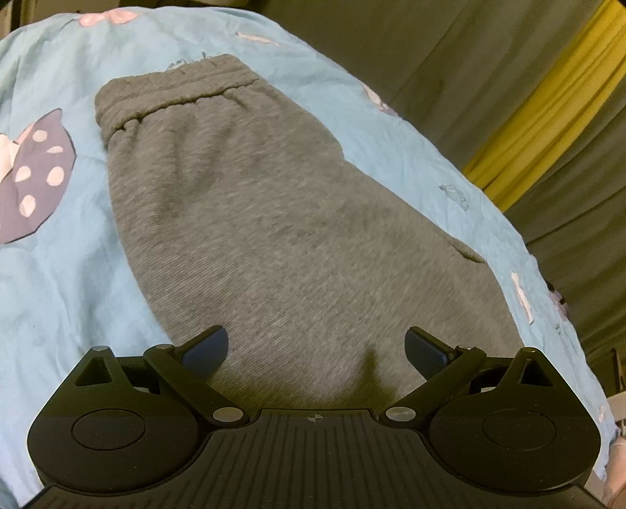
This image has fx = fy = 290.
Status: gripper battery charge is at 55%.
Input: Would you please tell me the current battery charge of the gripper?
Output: The gripper's battery charge is 55%.
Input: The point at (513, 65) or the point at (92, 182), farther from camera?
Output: The point at (513, 65).
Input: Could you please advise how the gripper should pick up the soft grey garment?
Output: Pinch a fold of the fabric gently but firmly, then lift it slowly so that the bedding isn't pulled up with it.
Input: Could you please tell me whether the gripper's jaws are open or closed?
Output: The gripper's jaws are open, with a wide gap between them.
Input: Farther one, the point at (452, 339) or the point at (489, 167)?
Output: The point at (489, 167).
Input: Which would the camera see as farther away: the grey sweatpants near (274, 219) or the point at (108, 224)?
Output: The grey sweatpants near (274, 219).
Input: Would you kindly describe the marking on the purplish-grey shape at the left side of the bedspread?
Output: It is marked with pale polka dots.
